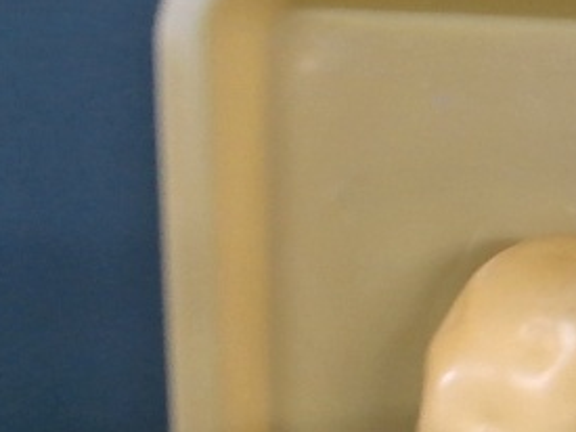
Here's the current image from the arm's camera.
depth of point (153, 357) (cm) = 29.8
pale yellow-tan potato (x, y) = (539, 380)
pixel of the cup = not found
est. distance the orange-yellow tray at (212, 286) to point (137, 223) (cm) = 4.6
